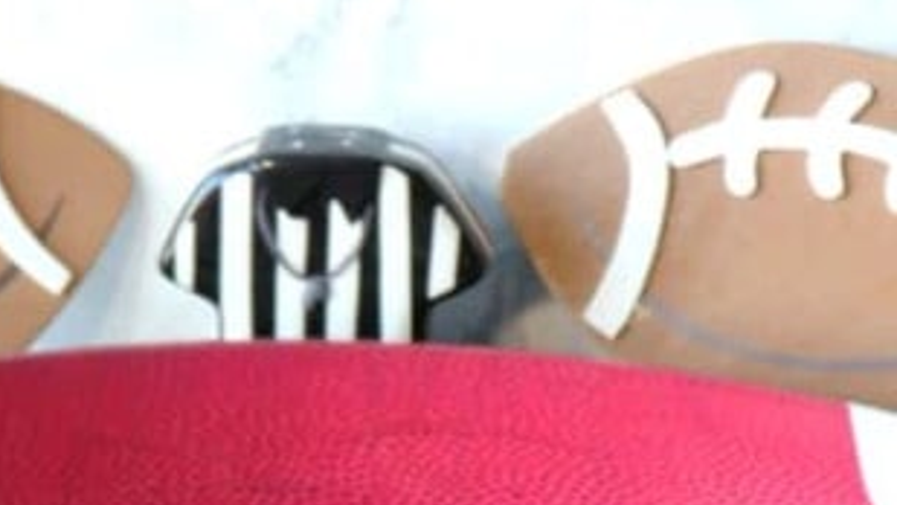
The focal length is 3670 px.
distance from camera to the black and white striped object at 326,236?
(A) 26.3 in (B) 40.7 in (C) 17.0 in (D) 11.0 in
A
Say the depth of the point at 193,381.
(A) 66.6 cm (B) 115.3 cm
A
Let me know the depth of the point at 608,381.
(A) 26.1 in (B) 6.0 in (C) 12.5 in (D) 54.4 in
A
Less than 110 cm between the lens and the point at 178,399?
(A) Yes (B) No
A
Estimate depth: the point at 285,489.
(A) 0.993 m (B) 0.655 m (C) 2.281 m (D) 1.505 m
B
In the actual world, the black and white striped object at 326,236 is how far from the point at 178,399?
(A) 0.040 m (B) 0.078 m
A
